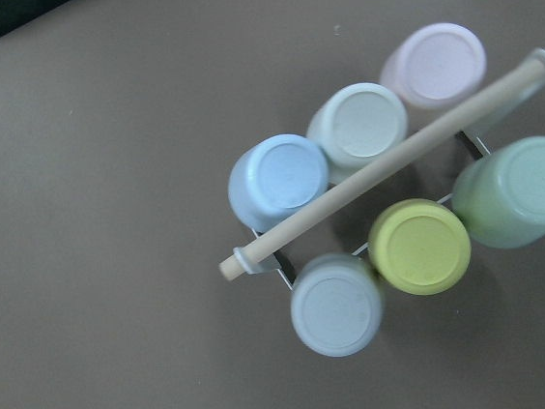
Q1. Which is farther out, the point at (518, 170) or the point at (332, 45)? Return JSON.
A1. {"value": "point at (332, 45)"}

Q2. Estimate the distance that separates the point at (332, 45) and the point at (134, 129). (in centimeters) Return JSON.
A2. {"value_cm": 23.3}

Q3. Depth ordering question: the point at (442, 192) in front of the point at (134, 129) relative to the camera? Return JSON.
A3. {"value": true}

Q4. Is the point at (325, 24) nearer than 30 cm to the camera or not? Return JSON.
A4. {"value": false}

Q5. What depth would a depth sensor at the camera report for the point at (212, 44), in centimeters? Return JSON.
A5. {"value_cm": 49.0}

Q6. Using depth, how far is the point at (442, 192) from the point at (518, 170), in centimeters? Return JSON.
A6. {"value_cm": 17.7}

